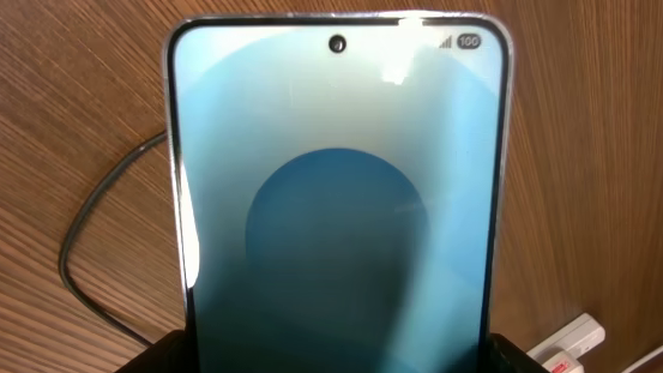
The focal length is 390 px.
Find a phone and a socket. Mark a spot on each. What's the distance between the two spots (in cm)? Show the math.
Phone: at (338, 113), depth: about 7.3 cm
Socket: at (580, 336), depth: about 48.0 cm
Gap in the image plane: about 34.6 cm
Depth gap = 48.0 - 7.3 = 40.7 cm
Distance = sqrt(gap in the image plane^2 + depth gap^2) = sqrt(34.6^2 + 40.7^2) = 53.4 cm
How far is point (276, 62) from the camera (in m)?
0.071
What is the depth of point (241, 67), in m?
0.071
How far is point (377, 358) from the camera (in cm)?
8.5
